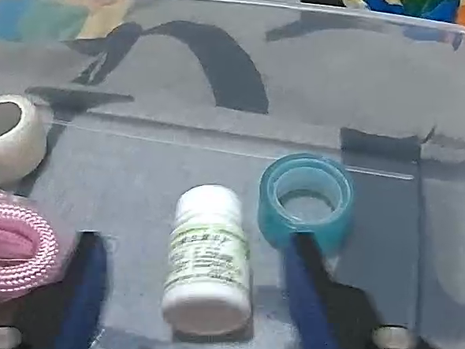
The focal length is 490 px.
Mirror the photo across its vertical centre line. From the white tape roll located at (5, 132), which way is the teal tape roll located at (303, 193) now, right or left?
left
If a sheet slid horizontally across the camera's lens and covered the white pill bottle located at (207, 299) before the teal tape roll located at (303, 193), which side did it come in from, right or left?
left
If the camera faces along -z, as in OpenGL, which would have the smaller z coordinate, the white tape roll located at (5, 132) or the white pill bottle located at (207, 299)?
the white tape roll
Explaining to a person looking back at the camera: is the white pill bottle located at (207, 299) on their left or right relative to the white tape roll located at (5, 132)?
left
